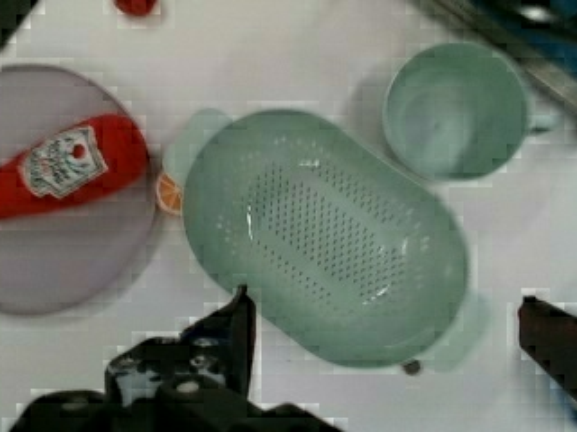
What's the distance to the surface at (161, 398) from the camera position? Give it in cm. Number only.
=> 10.2
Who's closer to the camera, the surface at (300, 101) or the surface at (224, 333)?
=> surface at (224, 333)
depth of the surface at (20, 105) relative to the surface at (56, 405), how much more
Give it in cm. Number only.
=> 43.0
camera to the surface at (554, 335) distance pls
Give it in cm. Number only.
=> 15.2
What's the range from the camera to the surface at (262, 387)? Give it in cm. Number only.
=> 54.6
